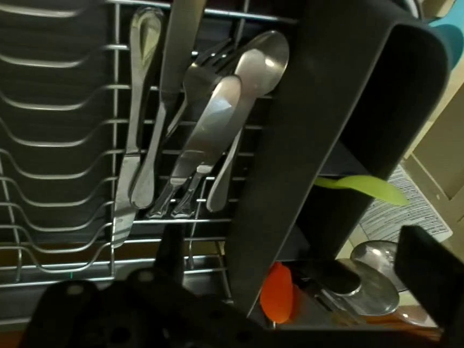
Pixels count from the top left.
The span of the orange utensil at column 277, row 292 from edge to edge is 26 millimeters.
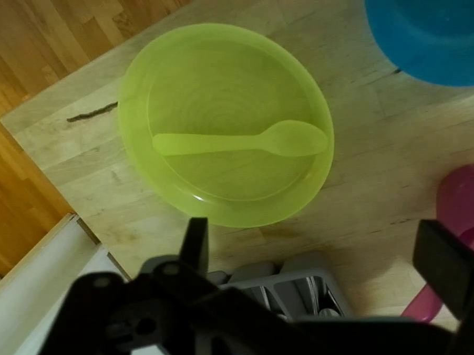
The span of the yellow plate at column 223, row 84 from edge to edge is 183 millimeters.
